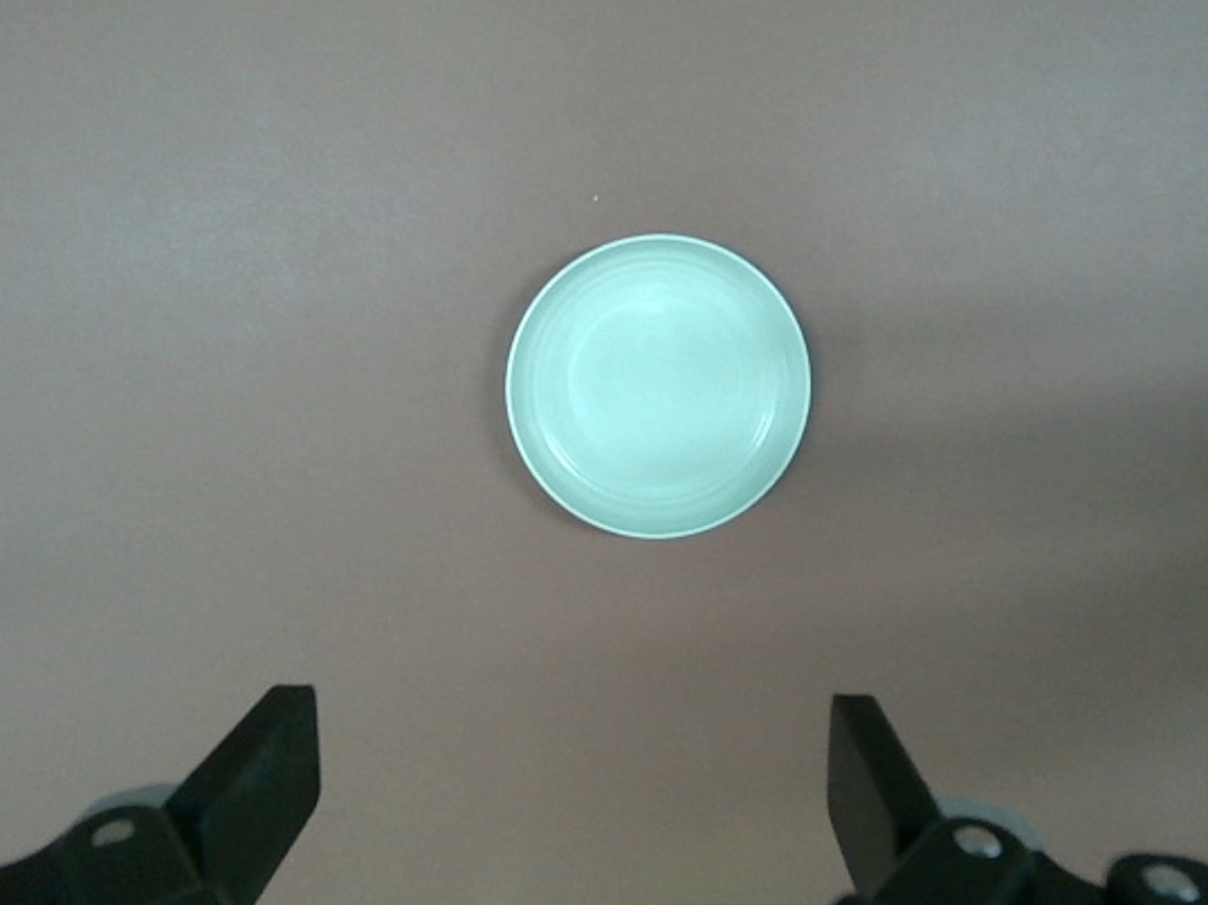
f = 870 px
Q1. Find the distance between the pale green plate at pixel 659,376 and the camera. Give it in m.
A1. 0.533 meters

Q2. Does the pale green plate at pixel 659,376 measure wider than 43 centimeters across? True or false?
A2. false

